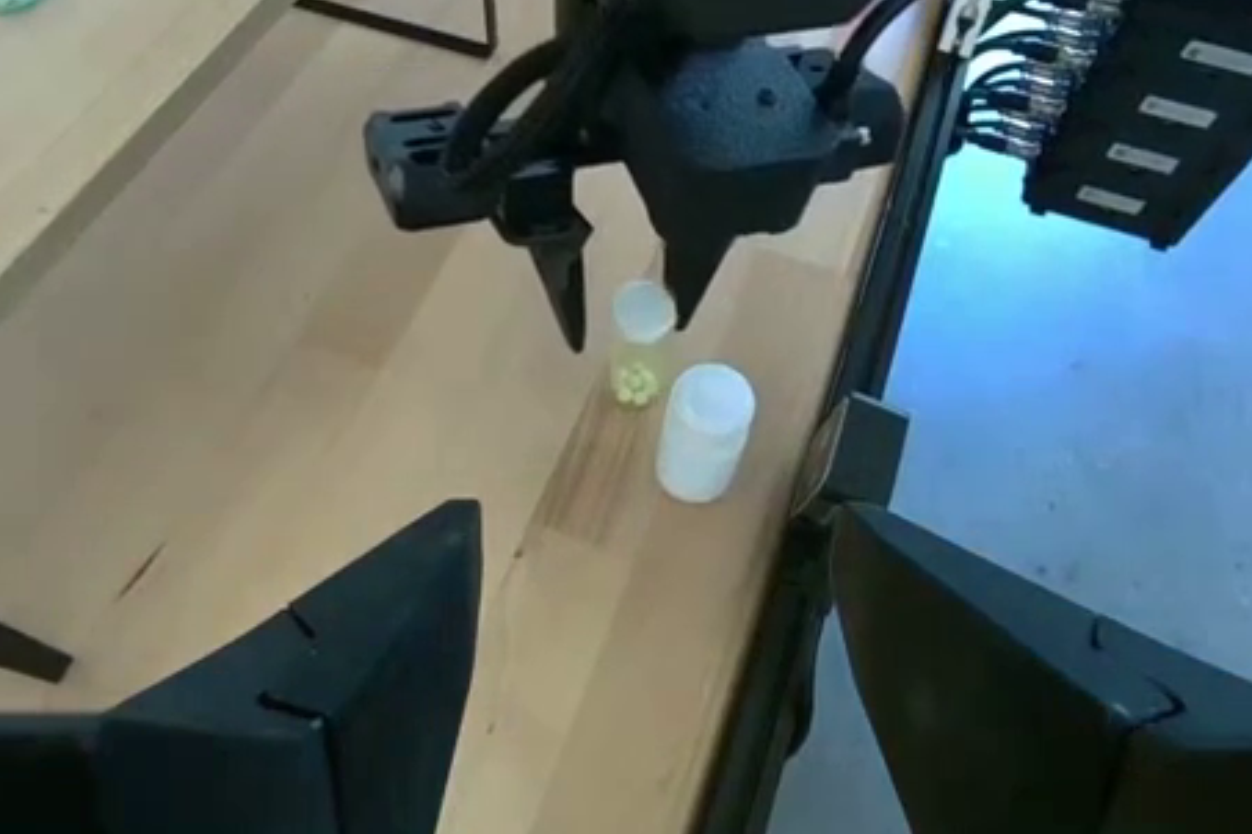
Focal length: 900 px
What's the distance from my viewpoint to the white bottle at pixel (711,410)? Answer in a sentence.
The white bottle at pixel (711,410) is at a depth of 0.330 m.
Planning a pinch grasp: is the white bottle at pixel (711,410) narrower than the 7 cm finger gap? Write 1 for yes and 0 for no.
1
